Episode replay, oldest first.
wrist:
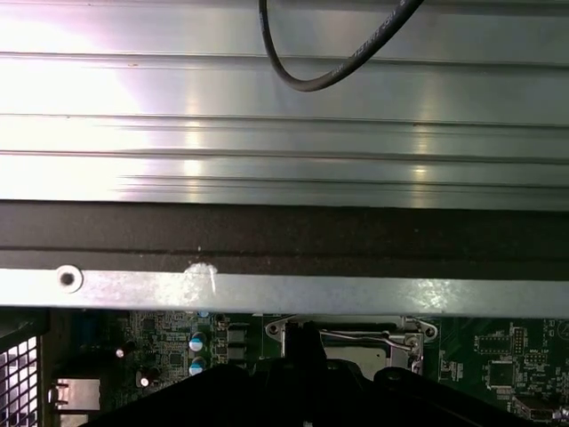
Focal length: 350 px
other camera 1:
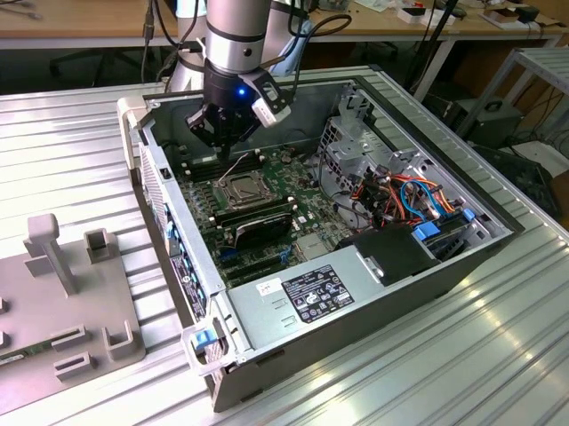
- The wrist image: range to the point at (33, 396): 17.4 cm
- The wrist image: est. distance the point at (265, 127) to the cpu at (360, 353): 15.7 cm
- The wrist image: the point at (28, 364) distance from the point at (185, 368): 8.1 cm
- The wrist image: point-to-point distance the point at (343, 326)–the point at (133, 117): 19.4 cm
